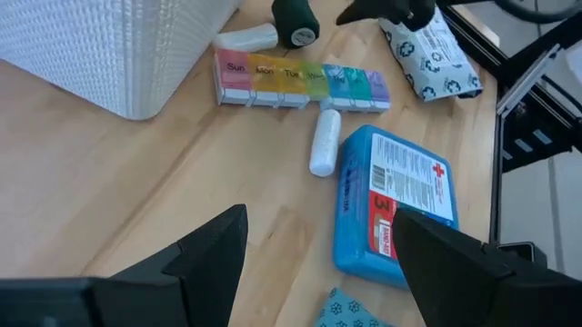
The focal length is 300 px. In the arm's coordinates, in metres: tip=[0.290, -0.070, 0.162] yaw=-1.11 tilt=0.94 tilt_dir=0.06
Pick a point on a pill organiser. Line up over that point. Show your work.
Pill organiser: at (300, 78)
Spot straight below the gripper: (212, 274)
Gap right in the picture ≈ 0.061 m
Gap up in the picture ≈ 0.206 m
Picture right, in the arm's axes = (cos(yaw), sin(yaw)) = (cos(-1.11), sin(-1.11)) = (0.445, -0.896)
Picture up, in the arm's axes = (-sin(yaw), cos(yaw)) = (0.896, 0.445)
Move = gap right × picture right + gap up × picture up = 0.061 × (0.445, -0.896) + 0.206 × (0.896, 0.445) = (0.212, 0.037) m
Target = tip + move = (0.290, -0.070) + (0.212, 0.037) = (0.502, -0.033) m
Distance to move = √(0.212² + 0.037²) = 0.215 m
Already lined up (within 0.02 m)? 0.215 ≥ 0.02, so no
